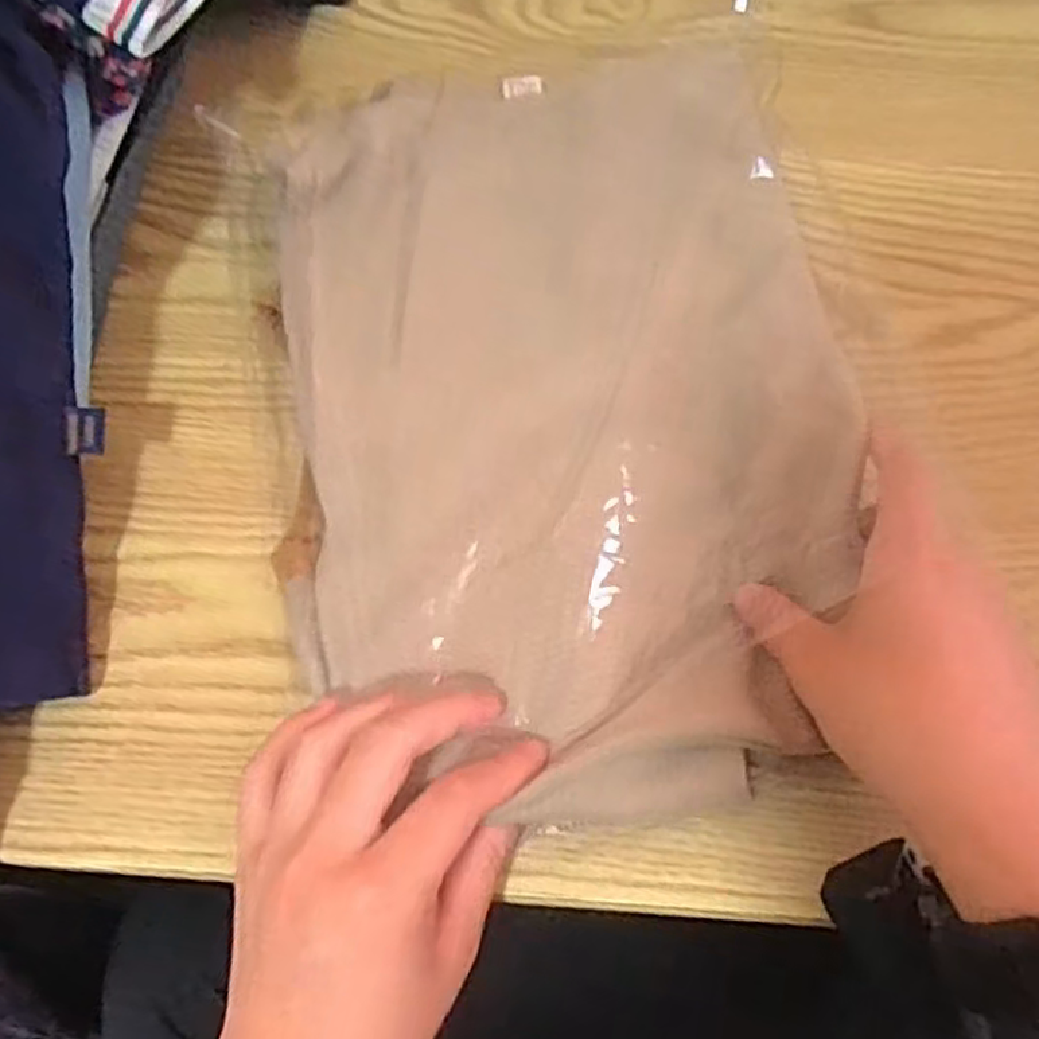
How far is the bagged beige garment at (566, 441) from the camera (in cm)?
38.9
